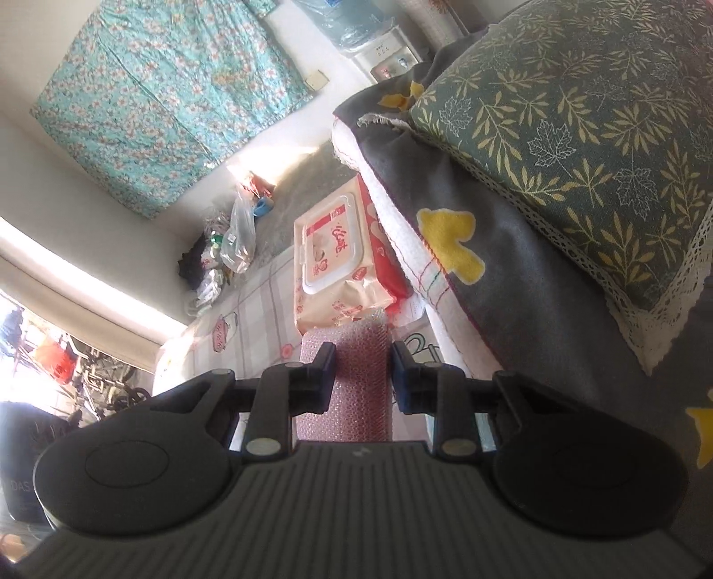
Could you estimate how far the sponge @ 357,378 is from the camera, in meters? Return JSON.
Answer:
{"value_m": 0.128}
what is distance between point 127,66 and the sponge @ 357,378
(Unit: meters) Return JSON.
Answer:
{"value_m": 1.766}
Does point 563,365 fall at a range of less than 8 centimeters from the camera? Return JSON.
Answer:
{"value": false}
